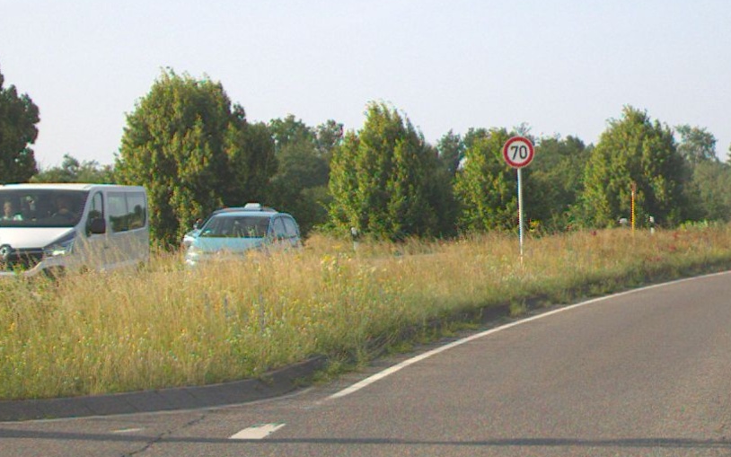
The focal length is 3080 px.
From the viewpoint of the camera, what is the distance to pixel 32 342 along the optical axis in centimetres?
2499

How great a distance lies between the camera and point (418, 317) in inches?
1409

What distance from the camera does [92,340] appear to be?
23942mm

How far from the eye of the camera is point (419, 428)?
2185 cm

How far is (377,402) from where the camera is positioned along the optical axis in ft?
80.5

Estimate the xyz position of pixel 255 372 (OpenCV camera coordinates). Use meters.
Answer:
(-0.91, 1.19, 25.59)

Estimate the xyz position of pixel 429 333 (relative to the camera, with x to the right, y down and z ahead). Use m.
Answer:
(0.71, 1.16, 34.36)

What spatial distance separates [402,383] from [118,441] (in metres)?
7.19

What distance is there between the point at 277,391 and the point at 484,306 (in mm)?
16497

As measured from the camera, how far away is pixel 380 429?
2180cm

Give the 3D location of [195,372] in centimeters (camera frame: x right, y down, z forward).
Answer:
(-135, 114, 2458)

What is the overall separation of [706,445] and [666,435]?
0.90 m

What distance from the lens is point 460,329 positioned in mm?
37100

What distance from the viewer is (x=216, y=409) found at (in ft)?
77.3

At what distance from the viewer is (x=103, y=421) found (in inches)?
871

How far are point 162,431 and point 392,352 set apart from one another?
31.0 feet
